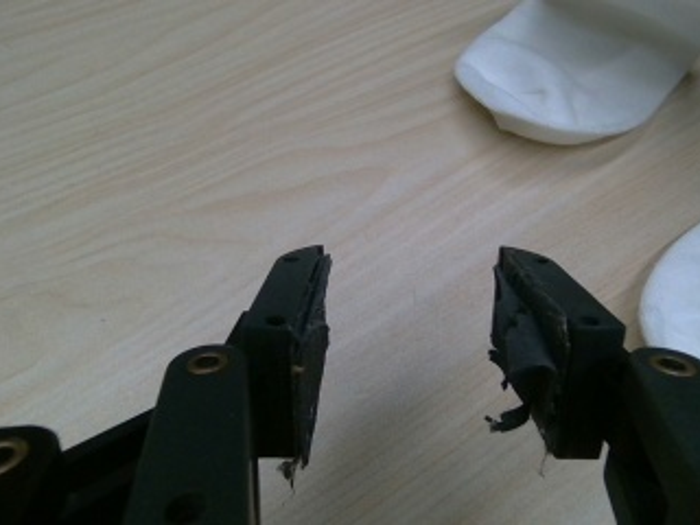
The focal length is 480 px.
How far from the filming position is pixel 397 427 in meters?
0.128

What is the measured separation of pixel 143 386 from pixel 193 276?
0.037 metres

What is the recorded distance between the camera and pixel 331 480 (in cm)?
12.2

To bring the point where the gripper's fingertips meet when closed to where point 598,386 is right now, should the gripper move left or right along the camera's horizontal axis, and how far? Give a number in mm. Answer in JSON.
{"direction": "right", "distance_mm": 24}

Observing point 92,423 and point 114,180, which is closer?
point 92,423

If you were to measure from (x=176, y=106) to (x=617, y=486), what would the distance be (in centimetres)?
19.9

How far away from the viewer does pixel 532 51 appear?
0.205m

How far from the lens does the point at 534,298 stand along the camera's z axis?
0.082 meters

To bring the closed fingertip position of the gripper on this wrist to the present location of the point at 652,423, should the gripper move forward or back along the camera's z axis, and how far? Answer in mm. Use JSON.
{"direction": "back", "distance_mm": 54}

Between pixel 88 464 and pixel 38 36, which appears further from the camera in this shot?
pixel 38 36

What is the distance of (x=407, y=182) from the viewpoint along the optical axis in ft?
0.572

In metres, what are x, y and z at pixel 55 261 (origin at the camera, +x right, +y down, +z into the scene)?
(-0.097, 0.000, 0.160)

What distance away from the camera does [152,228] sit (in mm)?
166

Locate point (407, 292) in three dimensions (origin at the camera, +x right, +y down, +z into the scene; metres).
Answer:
(0.019, 0.009, 0.150)

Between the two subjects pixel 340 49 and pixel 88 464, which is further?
pixel 340 49

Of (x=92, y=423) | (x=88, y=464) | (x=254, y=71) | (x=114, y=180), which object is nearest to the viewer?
(x=88, y=464)

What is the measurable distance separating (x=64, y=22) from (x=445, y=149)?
0.645ft

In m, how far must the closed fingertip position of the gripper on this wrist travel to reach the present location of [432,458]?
0.046

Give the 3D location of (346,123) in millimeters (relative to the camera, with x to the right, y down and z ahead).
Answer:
(-1, -56, 192)

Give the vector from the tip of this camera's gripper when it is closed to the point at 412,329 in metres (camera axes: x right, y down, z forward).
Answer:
(0.004, 0.013, 0.030)

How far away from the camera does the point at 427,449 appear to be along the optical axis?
4.91 inches

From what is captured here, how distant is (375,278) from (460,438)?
0.054 m

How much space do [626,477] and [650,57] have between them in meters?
0.202

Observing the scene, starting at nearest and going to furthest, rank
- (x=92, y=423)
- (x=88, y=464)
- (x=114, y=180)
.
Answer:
1. (x=88, y=464)
2. (x=92, y=423)
3. (x=114, y=180)

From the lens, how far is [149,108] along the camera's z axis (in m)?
0.200

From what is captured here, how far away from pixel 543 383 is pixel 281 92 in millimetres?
168

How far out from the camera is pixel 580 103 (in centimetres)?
19.4
